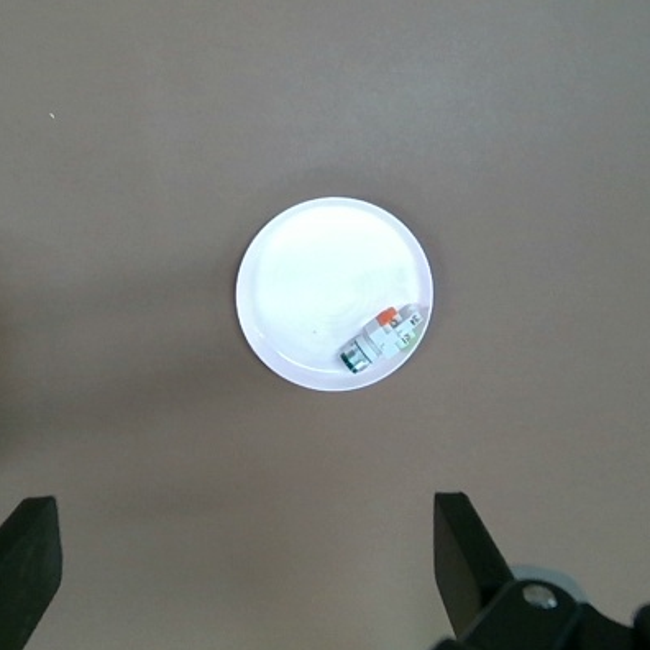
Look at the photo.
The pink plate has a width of 18.7 centimetres.
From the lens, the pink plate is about 60.6 centimetres away.
